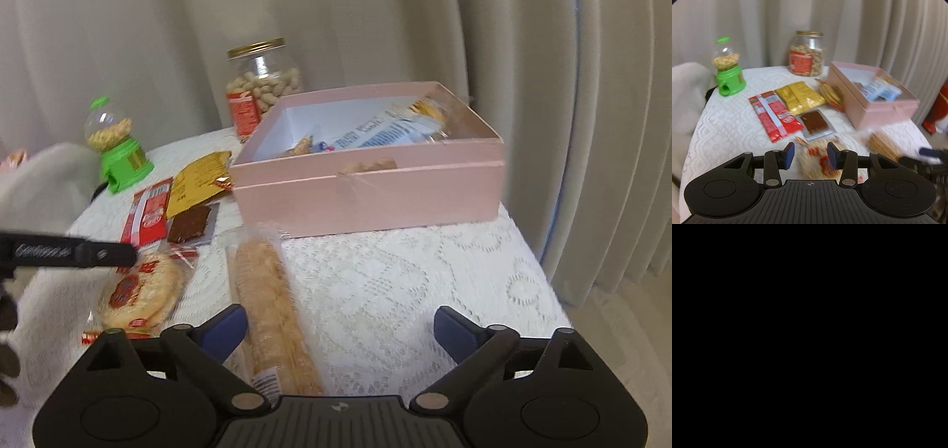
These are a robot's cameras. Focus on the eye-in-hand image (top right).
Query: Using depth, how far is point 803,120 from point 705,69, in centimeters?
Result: Roughly 30.0 cm
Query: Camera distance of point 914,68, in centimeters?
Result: Roughly 46.7 cm
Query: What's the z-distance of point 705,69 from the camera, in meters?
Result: Roughly 0.249 m
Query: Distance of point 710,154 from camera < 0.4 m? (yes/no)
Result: Yes
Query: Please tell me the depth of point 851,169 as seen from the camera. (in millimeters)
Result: Roughly 73 mm
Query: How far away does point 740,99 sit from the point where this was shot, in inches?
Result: Roughly 11.1 in
